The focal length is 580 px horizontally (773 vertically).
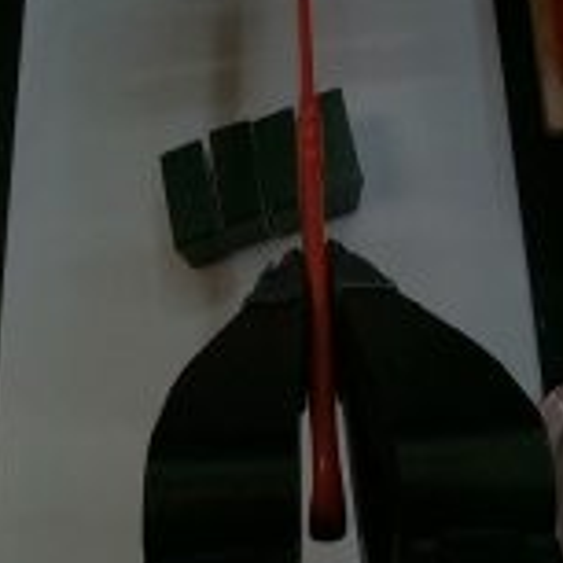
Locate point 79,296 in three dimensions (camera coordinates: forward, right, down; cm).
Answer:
(29.4, -10.2, 0.5)

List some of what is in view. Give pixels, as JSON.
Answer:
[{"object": "blade", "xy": [303, 38]}]

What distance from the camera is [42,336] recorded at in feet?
0.958

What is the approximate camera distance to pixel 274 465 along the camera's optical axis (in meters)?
0.074

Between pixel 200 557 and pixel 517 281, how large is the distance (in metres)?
0.230

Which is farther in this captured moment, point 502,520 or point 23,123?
point 23,123

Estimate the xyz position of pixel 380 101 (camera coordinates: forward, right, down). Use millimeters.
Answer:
(291, 51, -70)

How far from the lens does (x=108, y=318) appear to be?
29.0 centimetres

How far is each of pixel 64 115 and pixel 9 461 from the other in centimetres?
13.6

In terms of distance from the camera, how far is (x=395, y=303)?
105 millimetres

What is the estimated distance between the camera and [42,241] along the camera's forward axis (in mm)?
301

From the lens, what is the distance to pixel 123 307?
290mm

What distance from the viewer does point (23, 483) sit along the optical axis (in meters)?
0.281

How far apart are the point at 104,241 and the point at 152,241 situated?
26mm

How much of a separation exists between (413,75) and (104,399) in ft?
0.645

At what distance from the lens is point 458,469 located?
2.90 inches

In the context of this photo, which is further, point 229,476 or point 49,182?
point 49,182

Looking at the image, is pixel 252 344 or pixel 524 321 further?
pixel 524 321
